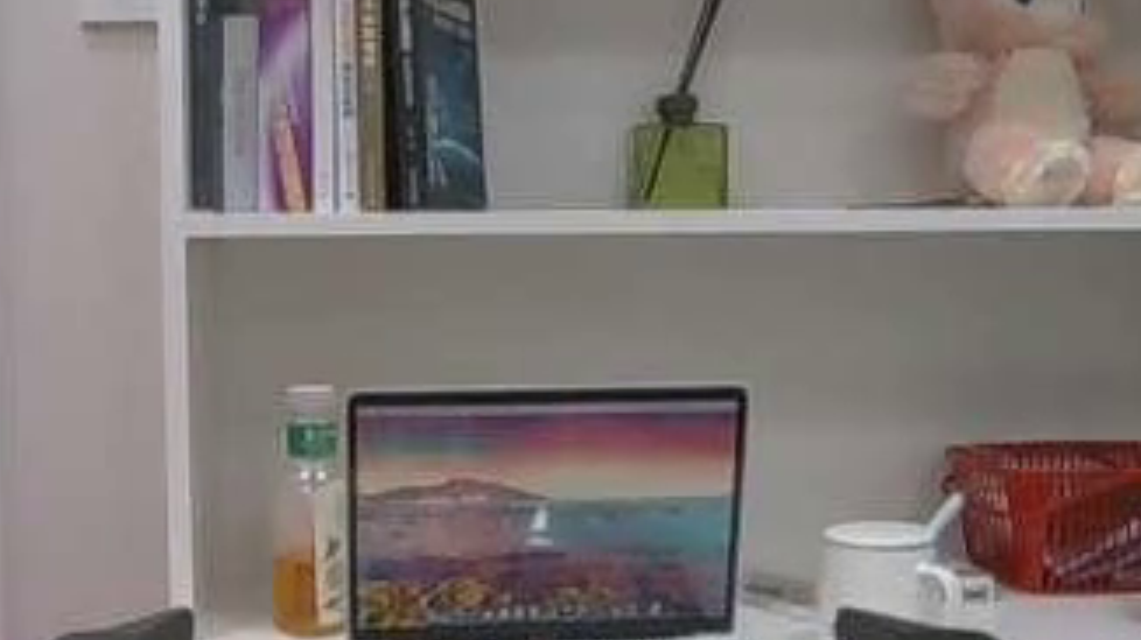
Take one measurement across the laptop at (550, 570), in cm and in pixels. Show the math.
Actual size ~ 28.5 cm
Opposite edges: (352, 574), (737, 568)
Apparent size = sqrt((737 - 352)**2 + (574 - 568)**2) = 385 px
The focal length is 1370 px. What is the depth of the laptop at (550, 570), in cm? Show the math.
Depth = focal length * actual size / apparent size = 1370 * 28.5 / 385 = 101.4 cm
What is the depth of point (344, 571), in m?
1.09
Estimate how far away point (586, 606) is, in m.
1.02
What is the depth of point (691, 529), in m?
1.01
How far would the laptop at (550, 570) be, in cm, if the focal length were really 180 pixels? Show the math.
Depth = focal length * actual size / apparent size = 180 * 28.5 / 385 = 13.3 cm
